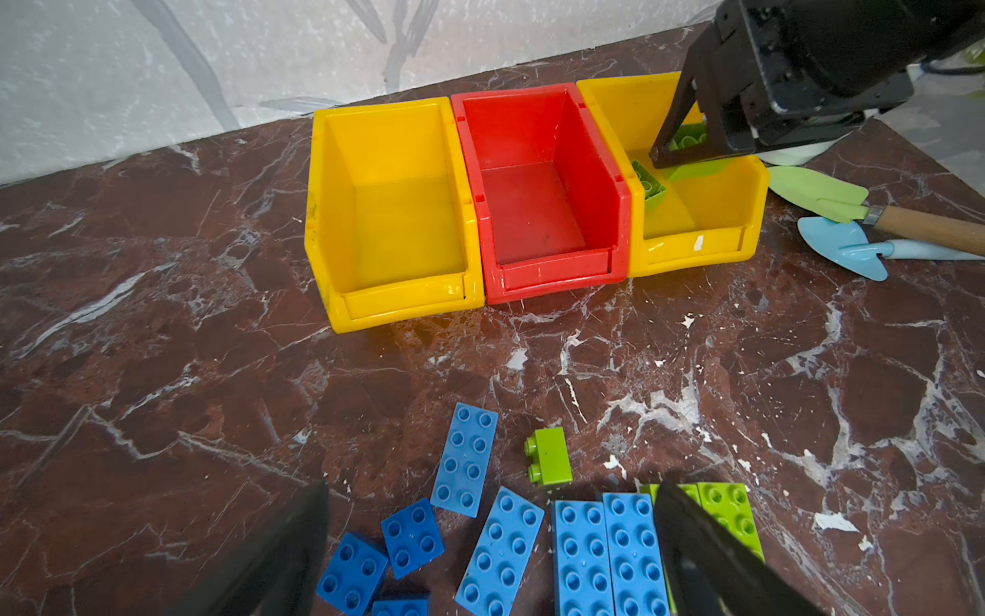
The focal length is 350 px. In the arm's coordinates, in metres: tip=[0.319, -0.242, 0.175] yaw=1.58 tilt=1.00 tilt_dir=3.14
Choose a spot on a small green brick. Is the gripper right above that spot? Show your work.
Small green brick: pixel (549, 455)
Where the gripper would land: (483, 517)
Offset right in the picture ≈ 0.043 m
Offset up in the picture ≈ 0.033 m
Picture right, in the arm's axes = (cos(yaw), sin(yaw)) = (cos(1.58), sin(1.58)) = (-0.009, 1.000)
Picture up, in the arm's axes = (-sin(yaw), cos(yaw)) = (-1.000, -0.009)
Move = offset right * picture right + offset up * picture up = 0.043 * (-0.009, 1.000) + 0.033 * (-1.000, -0.009) = (-0.033, 0.043) m
Goal = tip + move = (0.319, -0.242) + (-0.033, 0.043) = (0.286, -0.199) m
Length of the move = sqrt((-0.033)^2 + 0.043^2) = 0.054 m
Lined up (within 0.02 m)? 0.054 >= 0.02, so no
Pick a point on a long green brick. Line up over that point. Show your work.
Long green brick: pixel (728, 511)
Where the gripper would land: (483, 517)
Offset right in the picture ≈ 0.159 m
Offset up in the picture ≈ 0.002 m
Picture right, in the arm's axes = (cos(yaw), sin(yaw)) = (cos(1.58), sin(1.58)) = (-0.009, 1.000)
Picture up, in the arm's axes = (-sin(yaw), cos(yaw)) = (-1.000, -0.009)
Move = offset right * picture right + offset up * picture up = 0.159 * (-0.009, 1.000) + 0.002 * (-1.000, -0.009) = (-0.003, 0.159) m
Goal = tip + move = (0.319, -0.242) + (-0.003, 0.159) = (0.316, -0.083) m
Length of the move = sqrt((-0.003)^2 + 0.159^2) = 0.159 m
Already lined up (within 0.02 m)? 0.159 >= 0.02, so no
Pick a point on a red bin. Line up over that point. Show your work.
Red bin: pixel (533, 213)
Where the gripper would land: (483, 517)
Offset right in the picture ≈ 0.051 m
Offset up in the picture ≈ 0.253 m
Picture right, in the arm's axes = (cos(yaw), sin(yaw)) = (cos(1.58), sin(1.58)) = (-0.009, 1.000)
Picture up, in the arm's axes = (-sin(yaw), cos(yaw)) = (-1.000, -0.009)
Move = offset right * picture right + offset up * picture up = 0.051 * (-0.009, 1.000) + 0.253 * (-1.000, -0.009) = (-0.253, 0.049) m
Goal = tip + move = (0.319, -0.242) + (-0.253, 0.049) = (0.066, -0.193) m
Length of the move = sqrt((-0.253)^2 + 0.049^2) = 0.258 m
Already lined up (within 0.02 m)? 0.258 >= 0.02, so no
